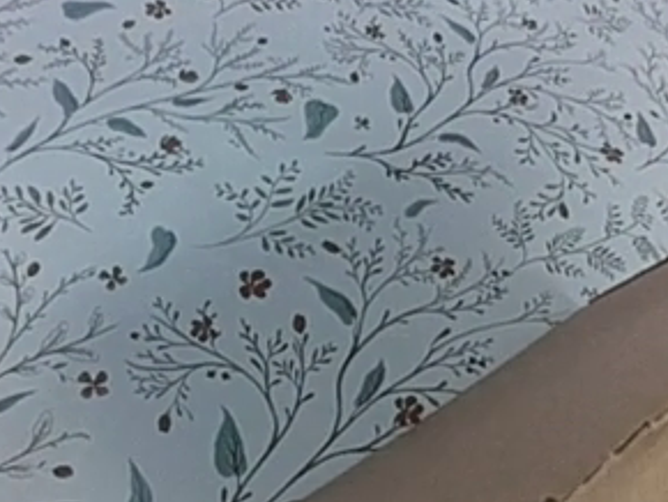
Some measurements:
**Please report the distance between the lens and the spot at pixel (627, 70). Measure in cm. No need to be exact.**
Roughly 58 centimetres

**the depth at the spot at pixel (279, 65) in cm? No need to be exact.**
Roughly 47 centimetres

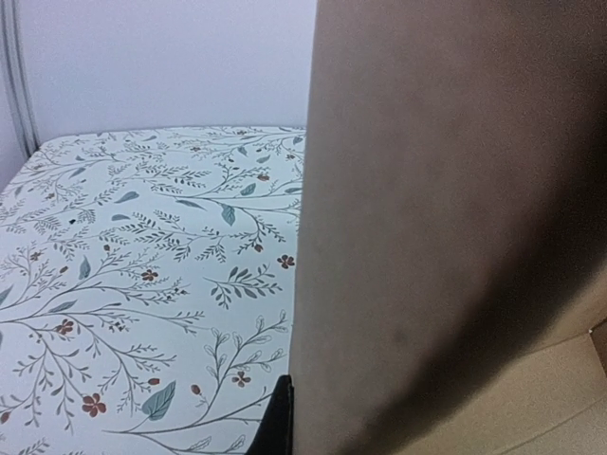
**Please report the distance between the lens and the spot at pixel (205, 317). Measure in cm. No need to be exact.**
Roughly 24 centimetres

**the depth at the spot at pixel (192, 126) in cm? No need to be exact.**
Roughly 52 centimetres

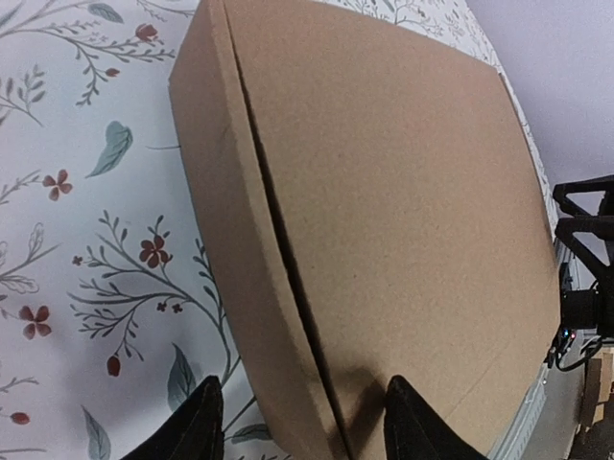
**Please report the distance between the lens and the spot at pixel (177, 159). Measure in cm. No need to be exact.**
Roughly 14 centimetres

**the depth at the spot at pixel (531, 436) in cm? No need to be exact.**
Roughly 31 centimetres

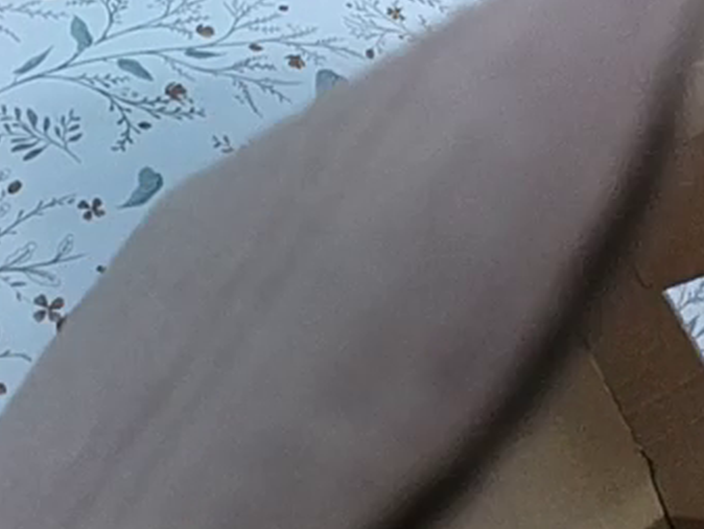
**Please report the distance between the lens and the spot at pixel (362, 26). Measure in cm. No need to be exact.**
Roughly 44 centimetres

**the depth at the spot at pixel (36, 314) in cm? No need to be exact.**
Roughly 28 centimetres

